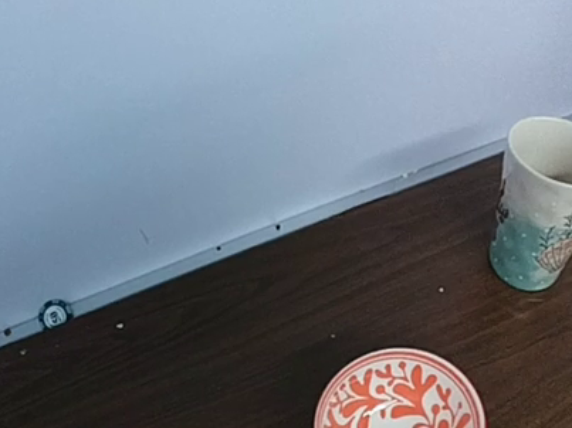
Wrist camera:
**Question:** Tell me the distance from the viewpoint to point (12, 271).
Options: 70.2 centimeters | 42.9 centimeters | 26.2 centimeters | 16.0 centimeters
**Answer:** 42.9 centimeters

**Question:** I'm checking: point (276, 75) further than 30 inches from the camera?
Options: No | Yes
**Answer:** No

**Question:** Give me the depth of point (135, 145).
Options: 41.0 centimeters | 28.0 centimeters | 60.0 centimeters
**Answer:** 41.0 centimeters

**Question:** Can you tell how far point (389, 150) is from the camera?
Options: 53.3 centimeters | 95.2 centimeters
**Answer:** 53.3 centimeters

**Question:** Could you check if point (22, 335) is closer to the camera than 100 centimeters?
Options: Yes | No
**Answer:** Yes

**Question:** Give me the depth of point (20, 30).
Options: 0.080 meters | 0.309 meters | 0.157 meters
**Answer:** 0.309 meters

